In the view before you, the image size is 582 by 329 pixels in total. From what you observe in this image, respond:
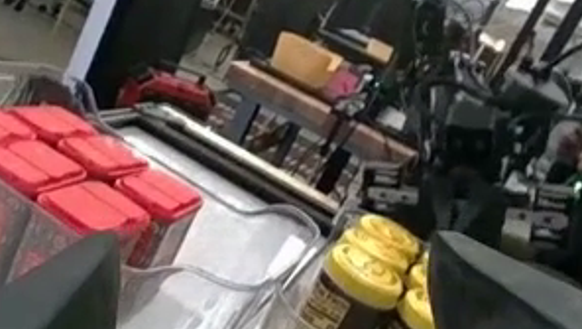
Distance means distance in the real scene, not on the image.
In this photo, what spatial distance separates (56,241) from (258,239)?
35.4 cm

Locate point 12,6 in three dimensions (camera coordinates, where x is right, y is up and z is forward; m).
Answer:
(-2.379, 1.347, 5.194)

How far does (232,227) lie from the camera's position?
0.67m

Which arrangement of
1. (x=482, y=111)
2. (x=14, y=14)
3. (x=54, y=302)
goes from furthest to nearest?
1. (x=14, y=14)
2. (x=482, y=111)
3. (x=54, y=302)

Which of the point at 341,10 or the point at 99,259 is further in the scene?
the point at 341,10

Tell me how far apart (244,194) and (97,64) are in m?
2.61

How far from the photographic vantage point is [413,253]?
19.01 inches

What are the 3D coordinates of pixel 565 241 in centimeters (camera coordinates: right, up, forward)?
(23.4, -6.6, 57.5)

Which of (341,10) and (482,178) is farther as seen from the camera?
(341,10)

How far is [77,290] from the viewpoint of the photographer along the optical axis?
79 millimetres

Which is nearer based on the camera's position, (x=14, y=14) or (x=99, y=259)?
(x=99, y=259)

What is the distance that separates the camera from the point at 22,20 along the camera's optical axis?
492.1cm

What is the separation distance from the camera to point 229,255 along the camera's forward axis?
1.961ft

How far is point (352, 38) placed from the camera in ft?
11.39

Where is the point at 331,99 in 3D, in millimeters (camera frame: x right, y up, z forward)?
(126, 213, 2112)

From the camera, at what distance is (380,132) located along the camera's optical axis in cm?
192.8

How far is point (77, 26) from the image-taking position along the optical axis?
18.051ft

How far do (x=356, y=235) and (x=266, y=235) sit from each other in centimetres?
25.5

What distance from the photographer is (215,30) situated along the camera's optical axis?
17.179ft

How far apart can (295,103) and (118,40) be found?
1.68m

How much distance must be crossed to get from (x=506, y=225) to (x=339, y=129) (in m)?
1.33

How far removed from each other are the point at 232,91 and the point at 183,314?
172.2 centimetres

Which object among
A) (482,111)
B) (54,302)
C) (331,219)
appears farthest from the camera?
(331,219)
